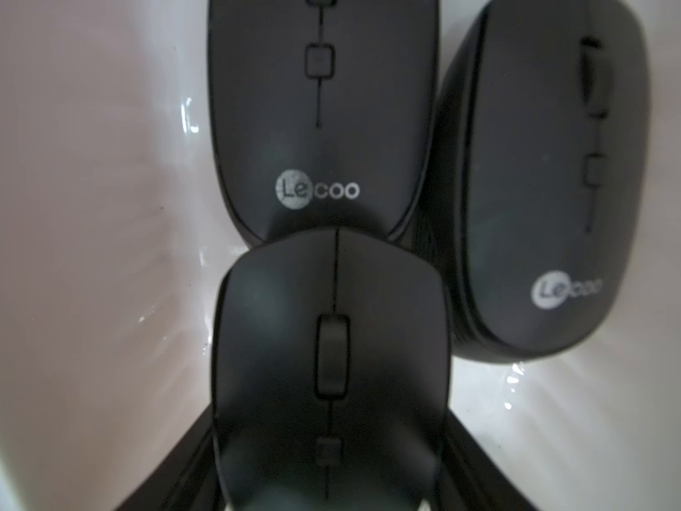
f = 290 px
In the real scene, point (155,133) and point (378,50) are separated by 7 centimeters, point to point.
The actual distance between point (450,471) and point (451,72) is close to 9 centimeters.
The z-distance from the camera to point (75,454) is 7 centimeters.
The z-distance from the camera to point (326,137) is 6 centimeters.
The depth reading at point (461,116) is 7 centimeters.
